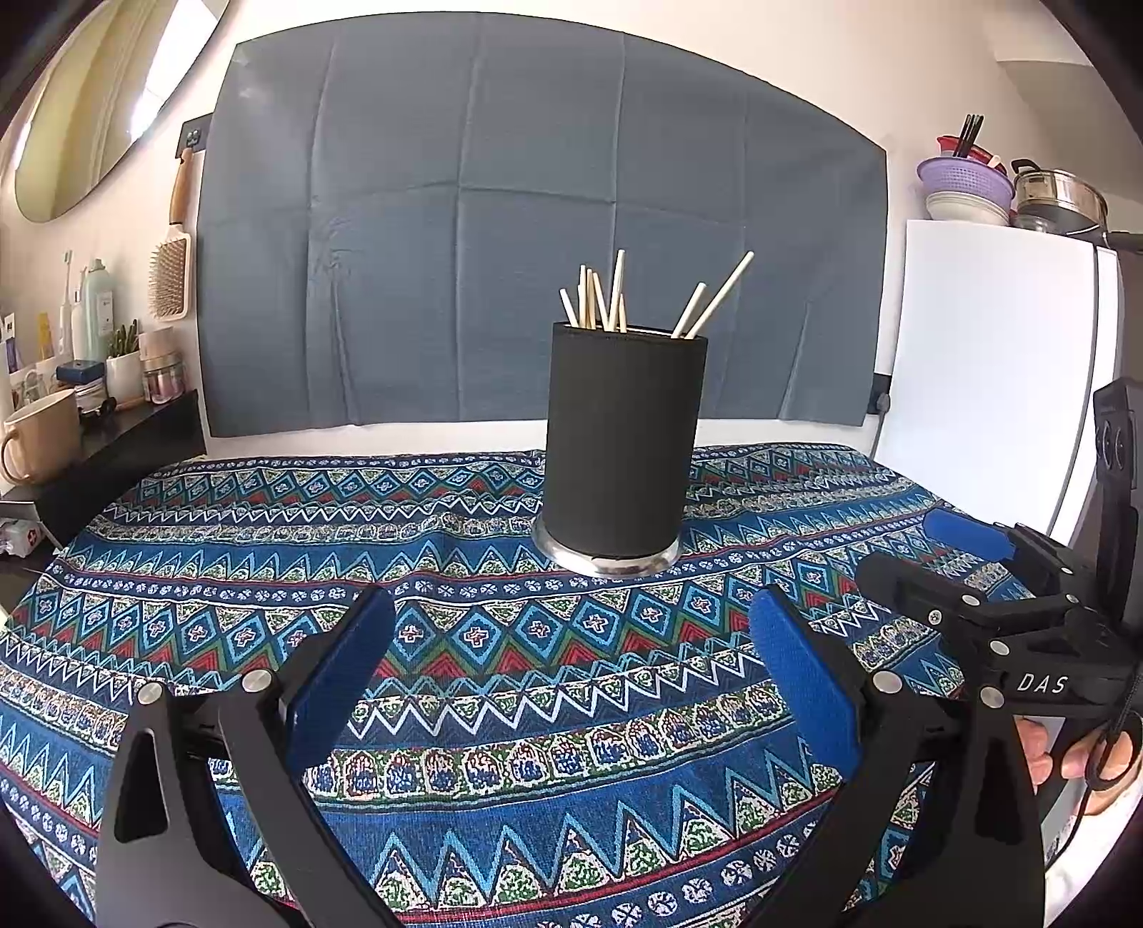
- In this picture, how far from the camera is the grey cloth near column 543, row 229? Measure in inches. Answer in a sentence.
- Looking through the camera, the grey cloth near column 543, row 229 is about 19.8 inches away.
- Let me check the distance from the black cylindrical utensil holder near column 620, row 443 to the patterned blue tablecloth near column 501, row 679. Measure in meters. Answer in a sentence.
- Measured point to point, the black cylindrical utensil holder near column 620, row 443 and the patterned blue tablecloth near column 501, row 679 are 0.155 meters apart.
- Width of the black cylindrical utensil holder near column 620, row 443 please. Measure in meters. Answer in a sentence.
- For the black cylindrical utensil holder near column 620, row 443, the width is 0.099 meters.
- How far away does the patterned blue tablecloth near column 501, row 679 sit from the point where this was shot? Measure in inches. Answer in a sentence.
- The distance from the camera to the patterned blue tablecloth near column 501, row 679 is 8.1 inches.
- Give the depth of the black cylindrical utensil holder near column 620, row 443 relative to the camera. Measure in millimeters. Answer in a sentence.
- The black cylindrical utensil holder near column 620, row 443 appears at a camera distance of 272 millimeters.
